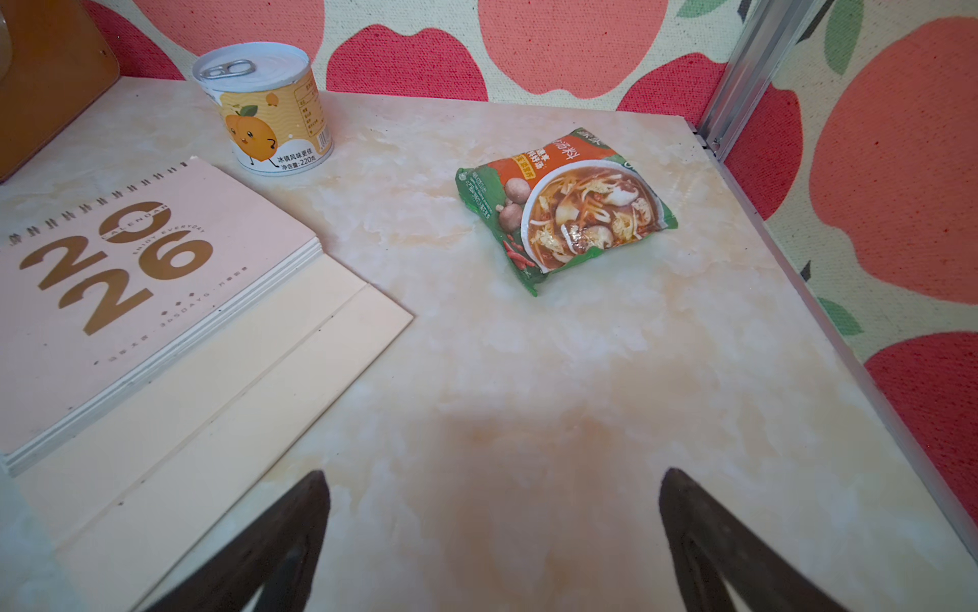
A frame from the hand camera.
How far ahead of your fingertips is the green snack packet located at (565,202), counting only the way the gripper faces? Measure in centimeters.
Close to 15.3 centimeters.

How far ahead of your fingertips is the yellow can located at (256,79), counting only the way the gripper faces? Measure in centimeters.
Close to 20.9 centimeters.

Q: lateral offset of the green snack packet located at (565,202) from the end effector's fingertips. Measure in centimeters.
Close to 4.5 centimeters to the right.

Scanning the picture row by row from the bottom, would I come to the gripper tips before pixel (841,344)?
Yes.

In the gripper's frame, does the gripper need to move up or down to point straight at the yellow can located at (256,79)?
Move the gripper up.

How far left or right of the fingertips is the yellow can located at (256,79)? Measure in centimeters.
It comes to 16.4 centimeters to the left.

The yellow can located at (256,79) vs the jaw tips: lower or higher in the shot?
The yellow can located at (256,79) is higher in the shot.

